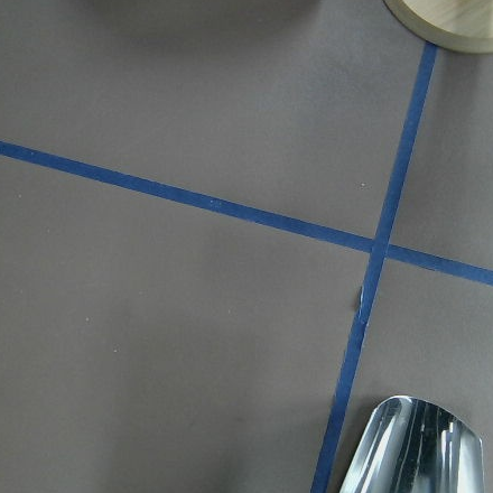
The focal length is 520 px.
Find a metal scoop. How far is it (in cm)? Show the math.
Position in the image: (416, 477)
Endpoints: (351, 463), (482, 463)
Span in the image = 482 - 351 = 131 px
Actual span ≈ 8.3 cm
Distance = focal length * actual span / span in the image = 520 * 8.3 / 131 = 32.9 cm
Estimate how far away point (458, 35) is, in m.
0.375
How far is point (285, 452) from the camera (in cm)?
34.8
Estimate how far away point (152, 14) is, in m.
0.393
